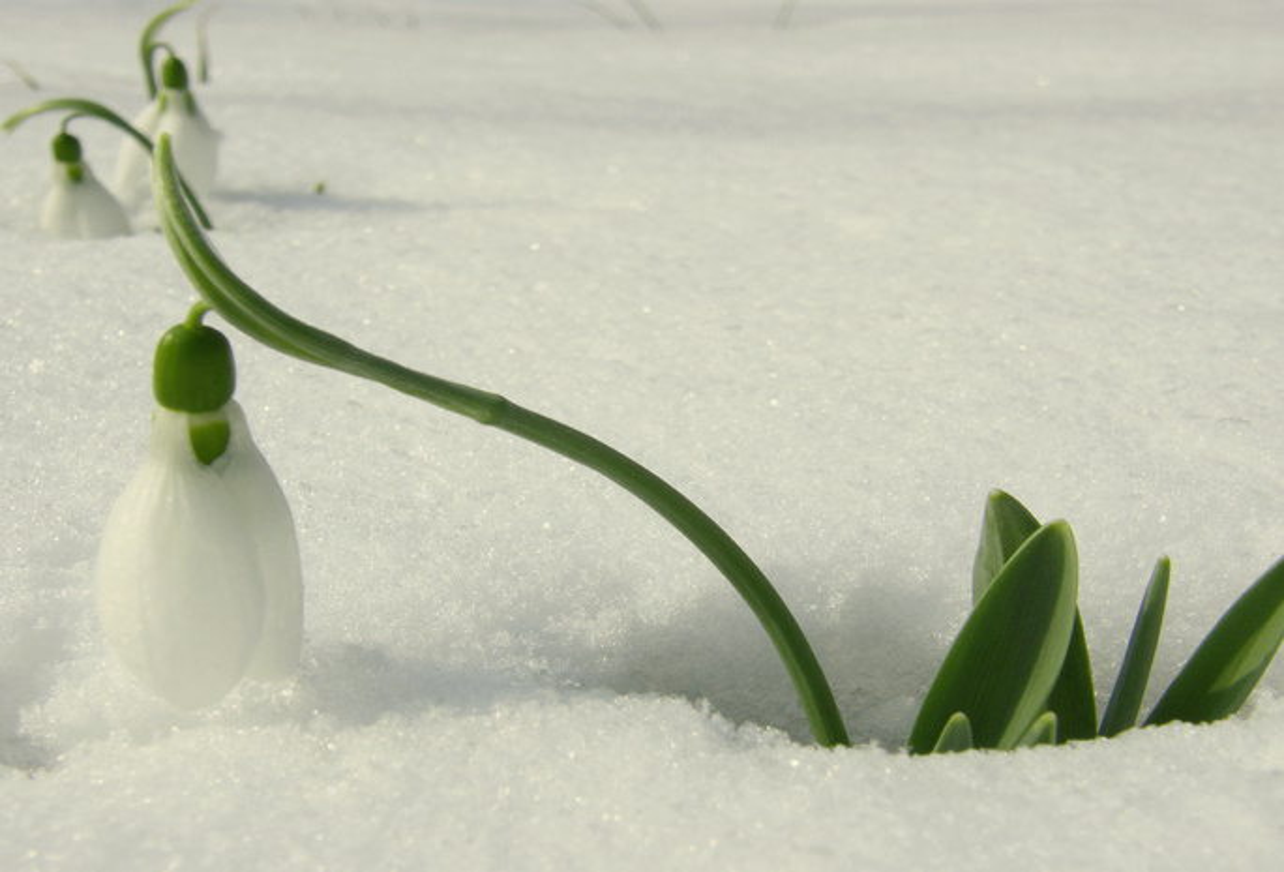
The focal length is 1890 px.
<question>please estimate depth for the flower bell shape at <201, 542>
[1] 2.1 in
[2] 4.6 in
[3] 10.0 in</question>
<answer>[2] 4.6 in</answer>
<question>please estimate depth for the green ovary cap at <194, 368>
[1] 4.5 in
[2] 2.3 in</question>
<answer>[1] 4.5 in</answer>
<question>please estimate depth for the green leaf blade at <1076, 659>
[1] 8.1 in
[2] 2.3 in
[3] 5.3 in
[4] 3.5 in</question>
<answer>[3] 5.3 in</answer>
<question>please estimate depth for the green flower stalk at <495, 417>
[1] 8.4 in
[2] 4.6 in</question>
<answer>[2] 4.6 in</answer>
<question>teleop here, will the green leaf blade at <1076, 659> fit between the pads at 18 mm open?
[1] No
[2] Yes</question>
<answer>[2] Yes</answer>
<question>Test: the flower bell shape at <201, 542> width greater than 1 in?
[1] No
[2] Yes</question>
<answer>[1] No</answer>
